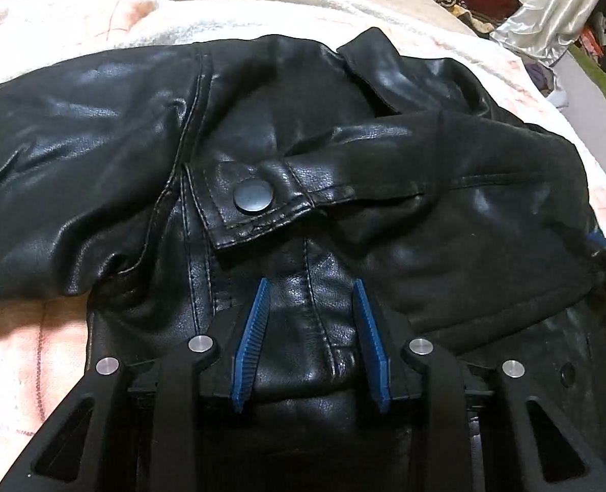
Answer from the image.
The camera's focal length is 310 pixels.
**Question:** Between the collar near column 390, row 75 and the black leather jacket near column 116, row 152, what's closest to the camera? Reply in plain English.
**Answer:** The black leather jacket is the nearer one.

**Question:** How far off is the round snap button near column 253, row 197 from whoever took this picture? Reply in plain English.
**Answer:** The camera is 12.1 centimetres from the round snap button near column 253, row 197.

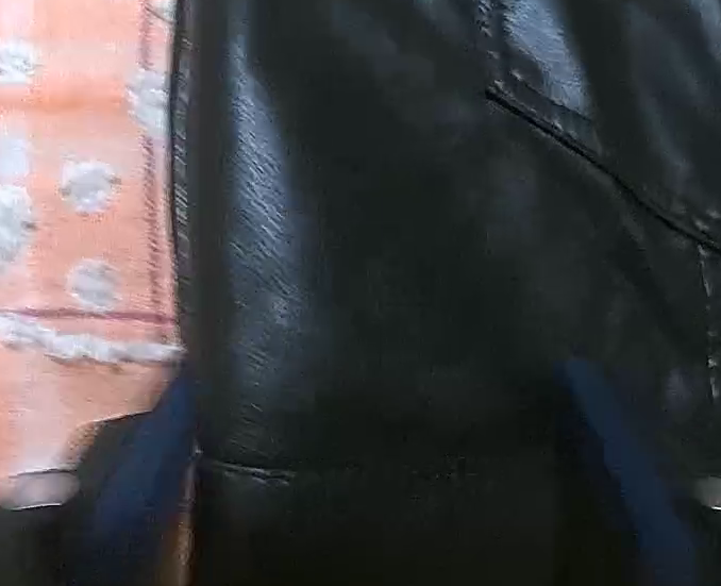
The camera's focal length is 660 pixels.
**Question:** Between point column 230, row 369 and point column 521, row 183, what's closest to the camera? Reply in plain English.
**Answer:** Point column 230, row 369 is the nearer one.

**Question:** How far off is point column 319, row 79 from whoever took this picture? Reply in plain English.
**Answer:** The camera is 11.0 centimetres from point column 319, row 79.

